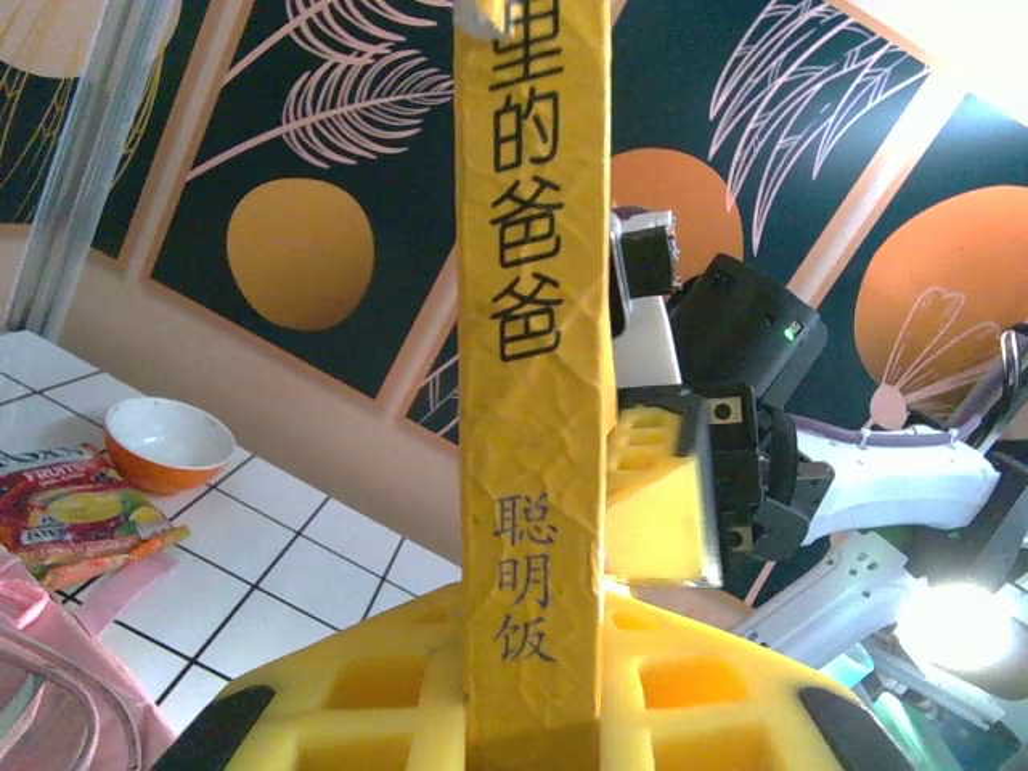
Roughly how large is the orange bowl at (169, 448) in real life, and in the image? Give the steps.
Physical size ≈ 11.6 cm
Edges: (106, 445), (235, 445)
Size in the image = 235 - 106 = 129 px
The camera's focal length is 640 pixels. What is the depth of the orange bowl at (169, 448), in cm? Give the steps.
Depth = focal length · physical size / size in the image = 640 · 11.6 / 129 = 57.6 cm
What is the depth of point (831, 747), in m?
0.055
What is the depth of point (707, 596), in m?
0.811
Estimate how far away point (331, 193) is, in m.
0.728
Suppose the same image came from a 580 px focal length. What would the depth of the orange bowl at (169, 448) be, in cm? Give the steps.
Depth = focal length · physical size / size in the image = 580 · 11.6 / 129 = 52.2 cm
